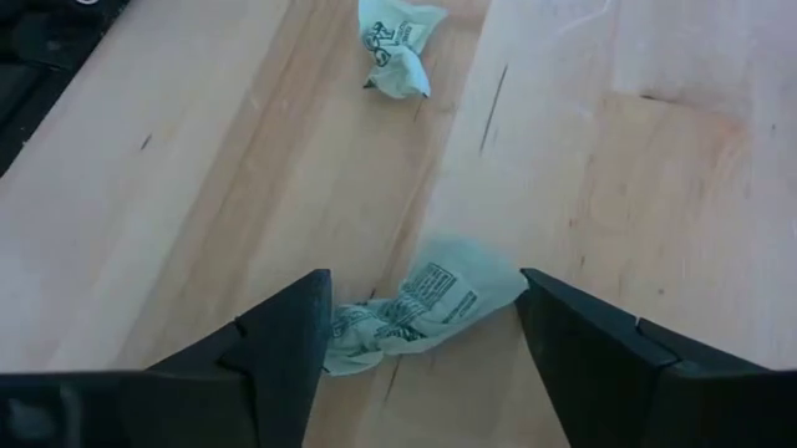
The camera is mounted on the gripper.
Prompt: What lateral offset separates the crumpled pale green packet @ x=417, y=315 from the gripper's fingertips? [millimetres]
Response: Left by 5 mm

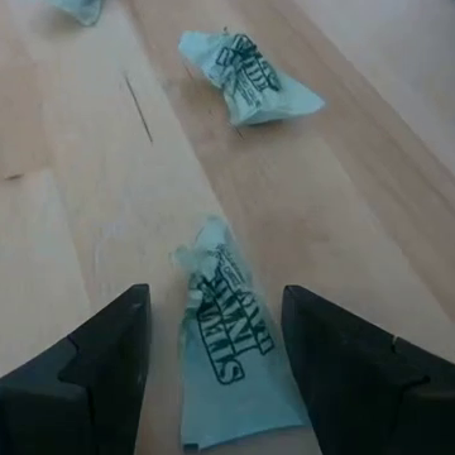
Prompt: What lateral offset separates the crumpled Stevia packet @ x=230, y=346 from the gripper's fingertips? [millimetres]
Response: Right by 2 mm

